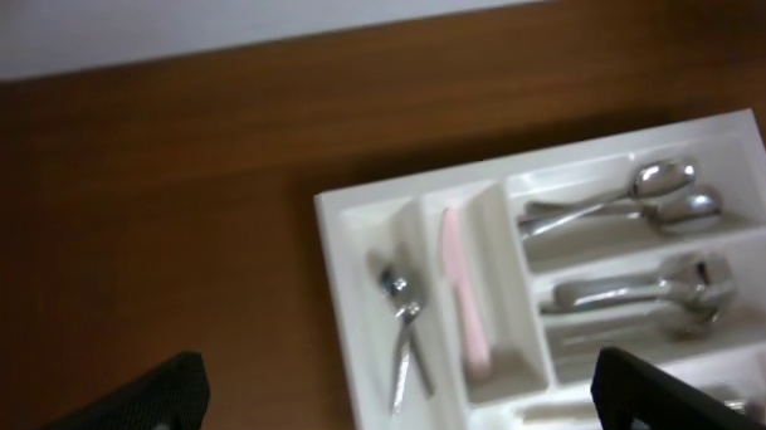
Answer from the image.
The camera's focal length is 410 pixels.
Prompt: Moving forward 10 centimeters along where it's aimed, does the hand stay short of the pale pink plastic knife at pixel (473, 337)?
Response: yes

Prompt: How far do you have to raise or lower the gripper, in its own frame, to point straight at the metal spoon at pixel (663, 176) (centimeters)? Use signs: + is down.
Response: +6.7

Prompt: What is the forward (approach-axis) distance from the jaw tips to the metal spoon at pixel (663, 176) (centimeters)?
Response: 33.5

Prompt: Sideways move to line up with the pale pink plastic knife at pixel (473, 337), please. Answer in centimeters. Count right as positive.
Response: +7.1

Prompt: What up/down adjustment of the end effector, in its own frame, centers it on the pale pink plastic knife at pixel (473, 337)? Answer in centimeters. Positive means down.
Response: +21.2

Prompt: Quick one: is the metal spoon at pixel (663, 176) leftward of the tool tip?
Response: no

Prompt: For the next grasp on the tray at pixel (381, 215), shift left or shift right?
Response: left

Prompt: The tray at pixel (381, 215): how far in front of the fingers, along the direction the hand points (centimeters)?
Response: 31.1

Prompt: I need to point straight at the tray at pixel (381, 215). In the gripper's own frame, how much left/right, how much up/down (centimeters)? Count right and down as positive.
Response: (-2.3, +10.2)

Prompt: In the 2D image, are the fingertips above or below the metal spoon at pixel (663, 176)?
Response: below

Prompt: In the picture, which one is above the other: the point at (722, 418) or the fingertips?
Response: the fingertips

